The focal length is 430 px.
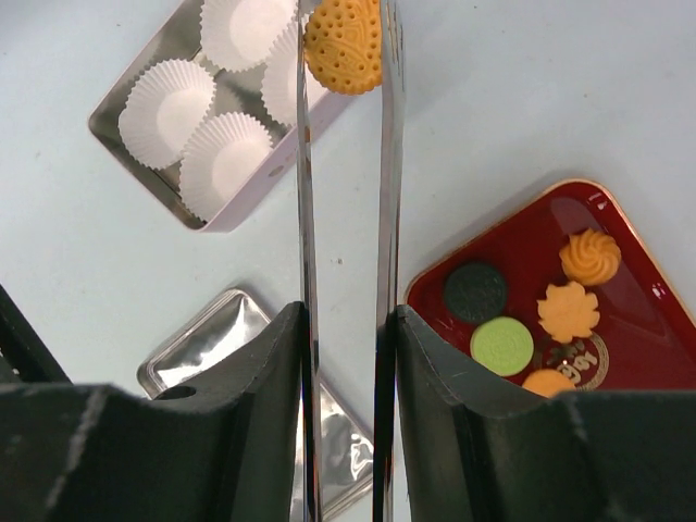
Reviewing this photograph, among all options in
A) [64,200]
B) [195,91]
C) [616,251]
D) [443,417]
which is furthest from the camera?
[64,200]

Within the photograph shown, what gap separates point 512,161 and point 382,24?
0.157 m

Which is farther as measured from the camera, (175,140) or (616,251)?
(175,140)

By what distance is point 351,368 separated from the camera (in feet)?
1.099

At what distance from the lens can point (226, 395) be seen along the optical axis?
74mm

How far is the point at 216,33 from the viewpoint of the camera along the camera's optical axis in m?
0.309

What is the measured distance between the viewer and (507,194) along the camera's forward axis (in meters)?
0.315

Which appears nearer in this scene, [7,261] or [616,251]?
[616,251]

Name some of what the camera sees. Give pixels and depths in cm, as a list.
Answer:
- red tray (631, 327): 31.1 cm
- metal tin (231, 211): 30.1 cm

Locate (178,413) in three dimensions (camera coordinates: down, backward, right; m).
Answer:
(0.015, -0.043, -0.018)

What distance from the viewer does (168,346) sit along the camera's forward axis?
1.137ft

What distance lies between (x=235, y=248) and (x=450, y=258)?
6.58 inches

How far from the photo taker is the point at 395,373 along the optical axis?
0.142m

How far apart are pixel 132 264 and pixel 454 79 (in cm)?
29.2

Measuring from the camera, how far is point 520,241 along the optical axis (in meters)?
0.313

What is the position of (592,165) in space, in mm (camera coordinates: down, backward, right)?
(-71, -308, 175)

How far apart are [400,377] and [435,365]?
0.040 meters

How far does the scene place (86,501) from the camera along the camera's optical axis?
0.034 meters
